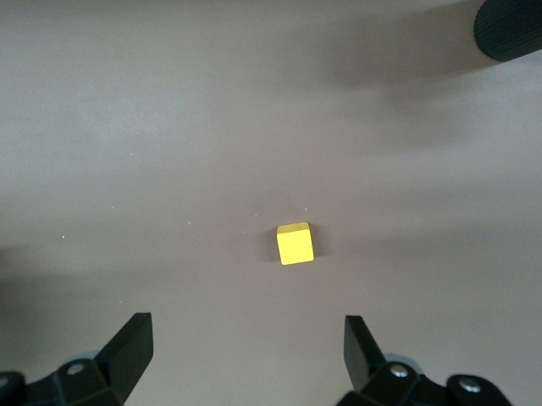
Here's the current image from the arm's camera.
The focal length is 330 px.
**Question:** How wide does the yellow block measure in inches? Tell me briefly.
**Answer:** The yellow block has a width of 2.0 inches.

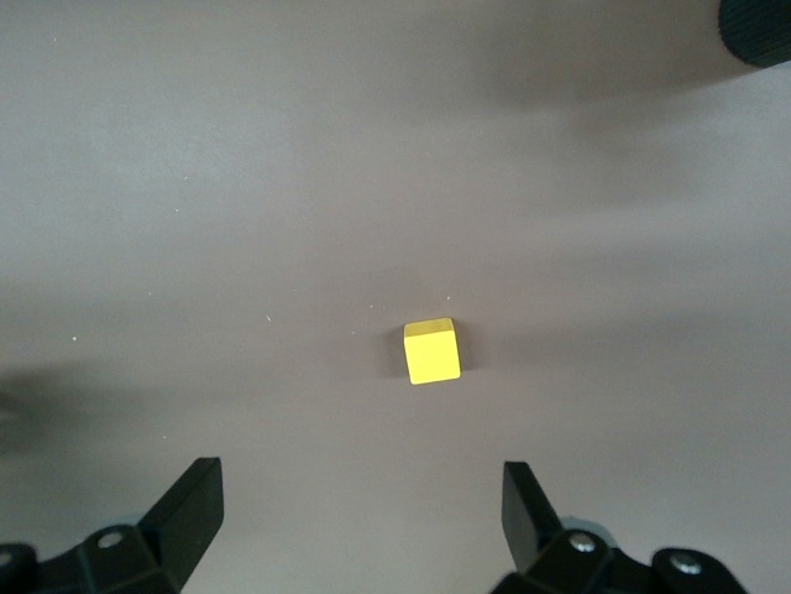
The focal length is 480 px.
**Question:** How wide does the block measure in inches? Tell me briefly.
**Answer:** The block has a width of 1.9 inches.

